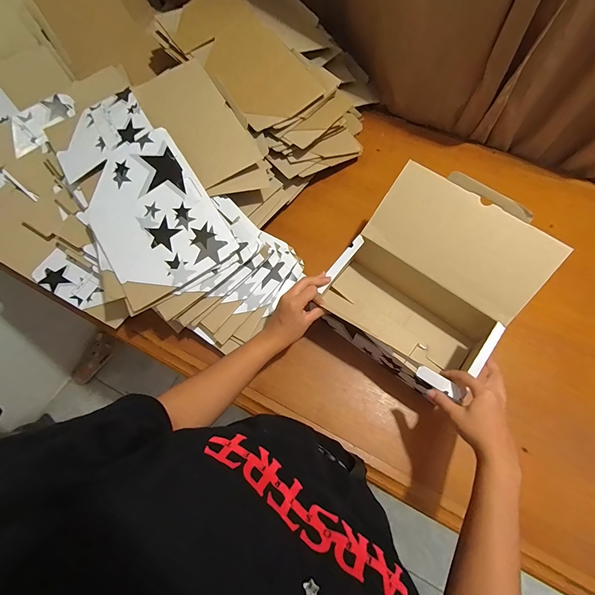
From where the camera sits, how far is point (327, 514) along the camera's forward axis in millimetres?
234

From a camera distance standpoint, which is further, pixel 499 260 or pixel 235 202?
pixel 235 202

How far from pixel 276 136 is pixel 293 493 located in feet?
2.08

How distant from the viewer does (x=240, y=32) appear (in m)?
0.69

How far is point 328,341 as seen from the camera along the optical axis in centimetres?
63.5

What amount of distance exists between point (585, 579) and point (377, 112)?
3.183 ft

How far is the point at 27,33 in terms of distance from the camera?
61.3 cm

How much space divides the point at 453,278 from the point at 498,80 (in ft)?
1.30

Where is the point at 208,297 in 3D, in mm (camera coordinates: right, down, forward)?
(-155, 0, 572)

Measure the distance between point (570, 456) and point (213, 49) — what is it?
1.02 m

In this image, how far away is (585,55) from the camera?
0.56 m

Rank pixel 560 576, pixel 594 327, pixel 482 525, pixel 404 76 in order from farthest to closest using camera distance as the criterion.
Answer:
pixel 404 76 > pixel 594 327 > pixel 560 576 > pixel 482 525

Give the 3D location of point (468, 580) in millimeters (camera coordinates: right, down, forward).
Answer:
(174, 288, 335)

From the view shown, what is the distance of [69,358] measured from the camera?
3.941 ft

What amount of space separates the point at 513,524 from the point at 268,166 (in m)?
0.65

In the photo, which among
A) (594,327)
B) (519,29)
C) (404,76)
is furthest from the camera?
(404,76)

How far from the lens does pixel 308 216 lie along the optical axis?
2.313 feet

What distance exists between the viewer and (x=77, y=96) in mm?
695

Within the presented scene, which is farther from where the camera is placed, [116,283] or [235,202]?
[235,202]

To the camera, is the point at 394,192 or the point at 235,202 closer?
the point at 394,192

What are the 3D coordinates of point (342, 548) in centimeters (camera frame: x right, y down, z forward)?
(2.9, 16.3, 21.3)

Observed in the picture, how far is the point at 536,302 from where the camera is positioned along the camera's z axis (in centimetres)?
65.9

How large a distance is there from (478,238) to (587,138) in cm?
40.6
